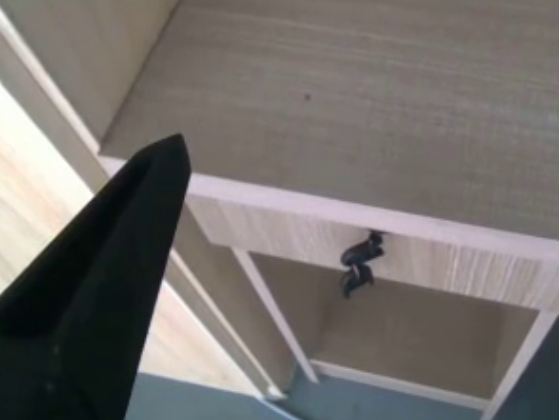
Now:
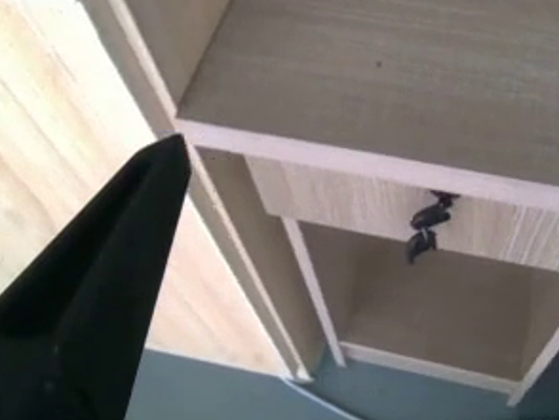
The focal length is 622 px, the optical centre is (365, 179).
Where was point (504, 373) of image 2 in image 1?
[475, 391]
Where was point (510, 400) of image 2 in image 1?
[483, 416]
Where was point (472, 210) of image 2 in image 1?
[408, 246]
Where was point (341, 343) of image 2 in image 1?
[311, 361]
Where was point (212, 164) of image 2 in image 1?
hidden
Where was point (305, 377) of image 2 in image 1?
[277, 394]
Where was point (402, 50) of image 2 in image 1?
[333, 81]
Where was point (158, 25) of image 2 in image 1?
[71, 63]
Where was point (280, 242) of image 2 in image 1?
[233, 269]
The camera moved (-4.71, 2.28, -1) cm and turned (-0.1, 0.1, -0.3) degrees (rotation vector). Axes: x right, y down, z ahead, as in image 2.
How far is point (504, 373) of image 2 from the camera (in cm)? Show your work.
In image 1: (475, 391)
Lens distortion: small
Corrected for the turn = (475, 391) rotated by (0.1, -0.1, 0.3) degrees = (473, 390)
Disparity in x = 473 − 504 = -31 px
Pixels from centre = 473 − 365 = 108 px
Depth = (focal length × move right − pixels from centre × move ahead) / disparity = (622 × (-4.71) − 108 × (-1)) / (-31) = (-2929.62 − (-108)) / (-31) = -2821.62 / (-31) = 91.0 cm
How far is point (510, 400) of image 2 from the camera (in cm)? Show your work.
In image 1: (483, 416)
Lens distortion: small
Corrected for the turn = (483, 416) rotated by (0.1, -0.1, 0.3) degrees = (481, 415)
Disparity in x = 481 − 510 = -29 px
Pixels from centre = 481 − 365 = 116 px
Depth = (focal length × move right − pixels from centre × move ahead) / disparity = (622 × (-4.71) − 116 × (-1)) / (-29) = (-2929.62 − (-116)) / (-29) = -2813.62 / (-29) = 97.0 cm
